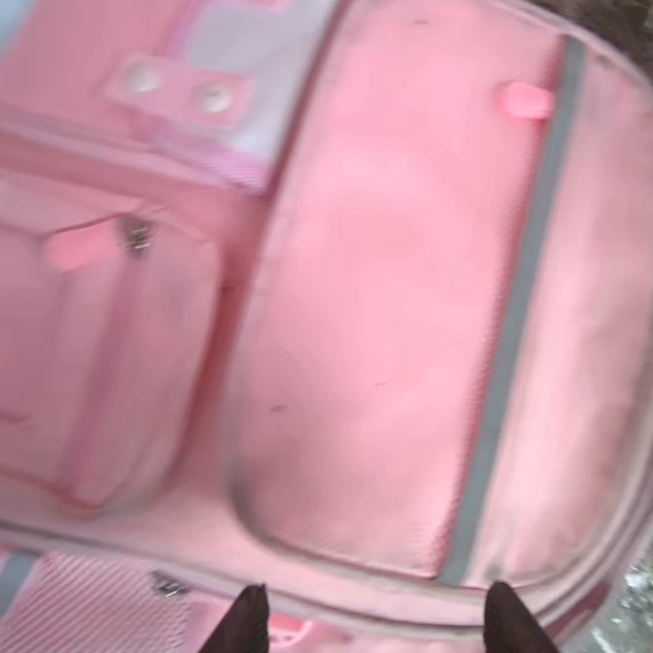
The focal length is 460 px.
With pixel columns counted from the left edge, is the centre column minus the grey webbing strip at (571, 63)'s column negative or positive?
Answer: Negative
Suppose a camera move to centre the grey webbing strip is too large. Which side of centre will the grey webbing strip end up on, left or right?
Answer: Left
